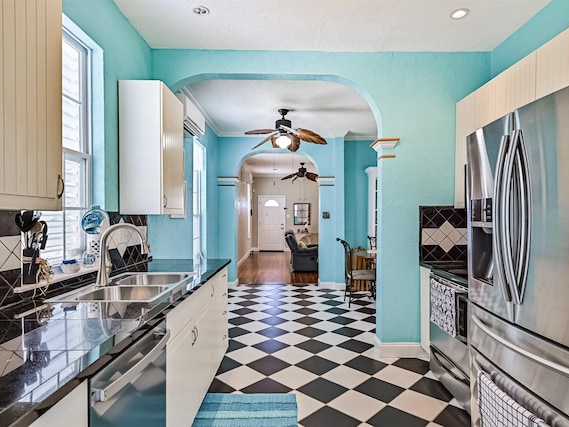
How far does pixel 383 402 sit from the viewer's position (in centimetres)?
234

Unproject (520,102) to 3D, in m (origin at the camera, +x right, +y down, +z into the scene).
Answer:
(1.51, -0.71, 2.20)

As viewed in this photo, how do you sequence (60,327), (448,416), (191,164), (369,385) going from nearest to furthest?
(60,327) < (448,416) < (369,385) < (191,164)

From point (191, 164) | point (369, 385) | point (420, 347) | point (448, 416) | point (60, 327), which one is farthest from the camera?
point (191, 164)

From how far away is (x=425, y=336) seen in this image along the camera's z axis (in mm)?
2949

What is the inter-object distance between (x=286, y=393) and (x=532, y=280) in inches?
69.2

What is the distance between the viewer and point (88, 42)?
209 cm

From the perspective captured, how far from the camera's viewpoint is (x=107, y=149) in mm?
2262

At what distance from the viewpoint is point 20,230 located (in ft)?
5.04

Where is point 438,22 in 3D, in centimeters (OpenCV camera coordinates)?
(114, -141, 255)

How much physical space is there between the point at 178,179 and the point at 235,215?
3.38 metres

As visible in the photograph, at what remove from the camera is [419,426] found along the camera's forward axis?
2.07m

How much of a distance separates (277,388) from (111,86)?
7.85 feet

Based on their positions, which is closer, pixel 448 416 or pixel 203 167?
pixel 448 416

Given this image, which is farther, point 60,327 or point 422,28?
point 422,28

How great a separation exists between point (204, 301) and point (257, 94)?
9.11 feet

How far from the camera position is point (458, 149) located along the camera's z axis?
9.80 feet

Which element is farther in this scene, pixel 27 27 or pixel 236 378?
pixel 236 378

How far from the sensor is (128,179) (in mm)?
2410

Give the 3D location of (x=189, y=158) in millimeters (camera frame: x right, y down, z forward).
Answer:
(-1124, -653, 4117)

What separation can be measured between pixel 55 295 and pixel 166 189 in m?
1.06

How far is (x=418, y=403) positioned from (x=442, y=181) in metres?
1.79

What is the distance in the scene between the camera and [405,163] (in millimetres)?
3047
